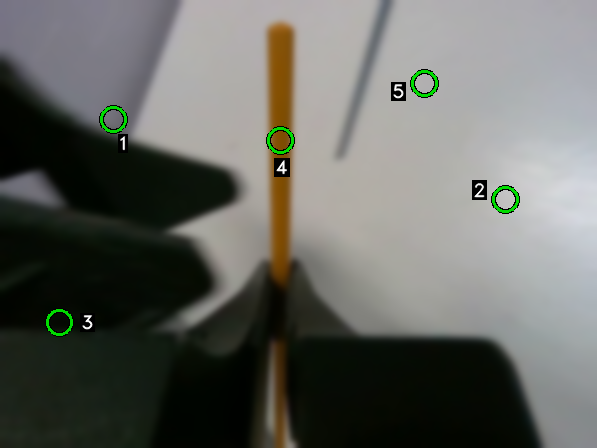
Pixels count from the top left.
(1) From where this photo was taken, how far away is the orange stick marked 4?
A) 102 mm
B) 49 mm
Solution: A)
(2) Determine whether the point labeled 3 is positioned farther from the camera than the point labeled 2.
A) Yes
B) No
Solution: B)
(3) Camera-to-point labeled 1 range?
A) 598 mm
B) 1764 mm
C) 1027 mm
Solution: A)
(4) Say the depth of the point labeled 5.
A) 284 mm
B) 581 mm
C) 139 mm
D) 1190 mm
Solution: A)
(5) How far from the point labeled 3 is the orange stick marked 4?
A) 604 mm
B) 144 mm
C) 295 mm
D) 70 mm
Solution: D)
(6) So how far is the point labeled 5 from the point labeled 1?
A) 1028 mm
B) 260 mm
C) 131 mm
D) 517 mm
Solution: D)
